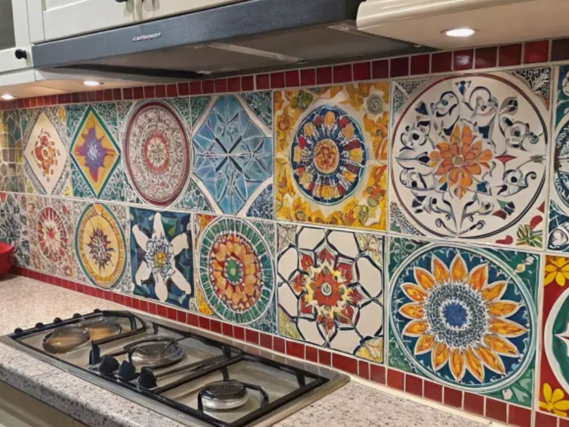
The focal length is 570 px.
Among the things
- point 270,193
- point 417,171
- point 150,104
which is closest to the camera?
point 417,171

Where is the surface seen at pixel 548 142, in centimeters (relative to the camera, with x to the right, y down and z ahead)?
(44, -12, 96)

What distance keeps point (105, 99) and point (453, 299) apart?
3.97 feet

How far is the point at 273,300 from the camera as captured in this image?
1.39m

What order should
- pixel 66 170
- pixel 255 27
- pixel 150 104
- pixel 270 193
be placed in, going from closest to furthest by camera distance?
pixel 255 27 < pixel 270 193 < pixel 150 104 < pixel 66 170

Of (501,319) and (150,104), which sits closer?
(501,319)

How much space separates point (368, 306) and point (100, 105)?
108 cm

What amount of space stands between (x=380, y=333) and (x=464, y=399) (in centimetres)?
21

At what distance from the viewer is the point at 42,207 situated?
2043mm

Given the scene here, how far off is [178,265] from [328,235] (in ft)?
1.78

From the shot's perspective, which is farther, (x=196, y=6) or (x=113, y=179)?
(x=113, y=179)

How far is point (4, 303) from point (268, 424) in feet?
3.84

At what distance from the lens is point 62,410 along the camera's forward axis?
119cm

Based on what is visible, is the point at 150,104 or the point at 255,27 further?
the point at 150,104

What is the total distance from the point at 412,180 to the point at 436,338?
1.03 feet

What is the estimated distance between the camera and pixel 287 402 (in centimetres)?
112

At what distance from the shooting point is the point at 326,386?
3.93 ft

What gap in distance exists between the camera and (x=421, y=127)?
1.10m

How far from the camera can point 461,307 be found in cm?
109

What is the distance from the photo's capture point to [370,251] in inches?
47.1

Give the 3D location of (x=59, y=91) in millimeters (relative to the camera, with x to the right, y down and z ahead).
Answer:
(-708, -383, 1777)

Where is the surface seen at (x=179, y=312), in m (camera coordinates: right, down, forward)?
(-0.30, 0.29, 1.63)

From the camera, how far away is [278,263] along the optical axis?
4.48ft
